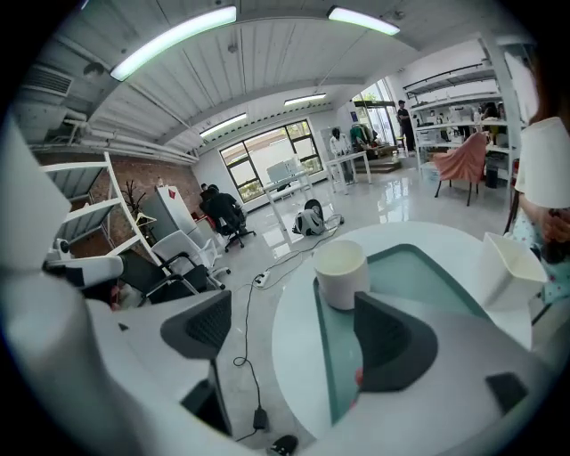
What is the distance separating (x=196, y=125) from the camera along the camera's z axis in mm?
2185

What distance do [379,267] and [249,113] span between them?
4569 mm

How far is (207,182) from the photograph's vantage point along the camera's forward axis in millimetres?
4257

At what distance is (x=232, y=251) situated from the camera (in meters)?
2.33

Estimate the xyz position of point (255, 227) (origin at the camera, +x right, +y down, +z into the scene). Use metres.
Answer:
(-0.794, 0.009, 3.065)

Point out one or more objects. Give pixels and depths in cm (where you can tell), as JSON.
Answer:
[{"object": "teal tray", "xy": [419, 277]}, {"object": "small white dish", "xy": [508, 261]}, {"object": "cream cup", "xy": [340, 275], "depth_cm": 16.1}]

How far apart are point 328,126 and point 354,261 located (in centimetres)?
593.8

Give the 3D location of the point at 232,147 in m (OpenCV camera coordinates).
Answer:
(-2.052, -2.857, 4.196)

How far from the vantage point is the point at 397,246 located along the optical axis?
0.25 meters

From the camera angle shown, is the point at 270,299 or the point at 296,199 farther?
the point at 296,199

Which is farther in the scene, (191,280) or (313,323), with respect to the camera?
(191,280)

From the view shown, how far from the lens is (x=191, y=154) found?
142.63 inches

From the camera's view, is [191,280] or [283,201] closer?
[191,280]

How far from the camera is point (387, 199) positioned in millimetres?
1847

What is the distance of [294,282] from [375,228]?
27.9 cm

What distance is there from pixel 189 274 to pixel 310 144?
551.7 cm

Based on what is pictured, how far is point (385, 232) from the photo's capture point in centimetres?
32.4

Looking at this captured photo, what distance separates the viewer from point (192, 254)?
1239 millimetres
